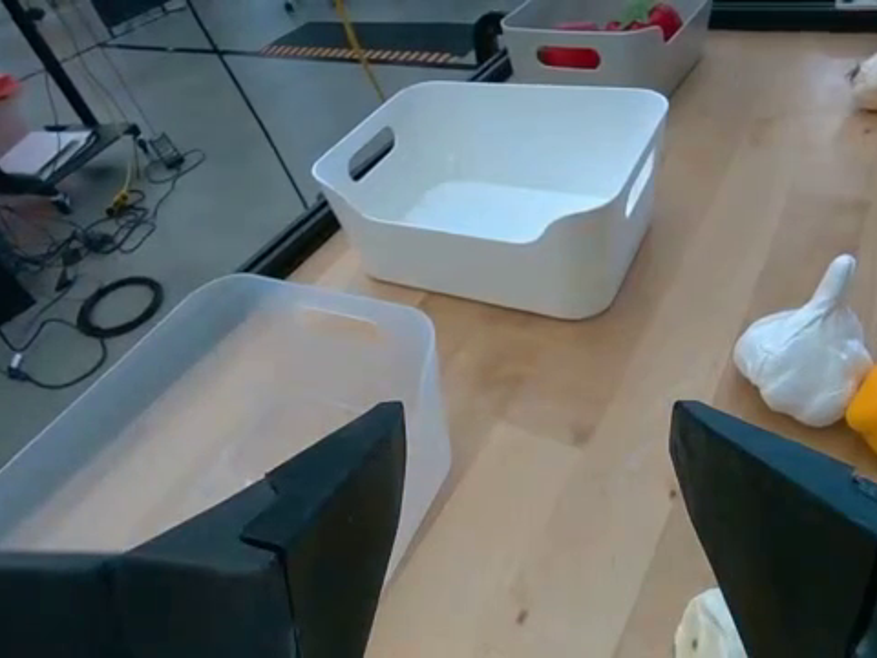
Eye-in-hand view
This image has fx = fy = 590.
How big is the sideways gap from the hand to the garlic bulb at (x=801, y=353), and which way? Reply in plain English.
=> The left/right displacement of the garlic bulb at (x=801, y=353) relative to the tool tip is 0.129 m right.
How far in front of the tool tip does the garlic bulb at (x=801, y=353) sit along the tool axis, ignoring sideways offset? Reply in plain English.
=> Measured along the approach axis, the fingertips are short of the garlic bulb at (x=801, y=353) by 0.145 m.
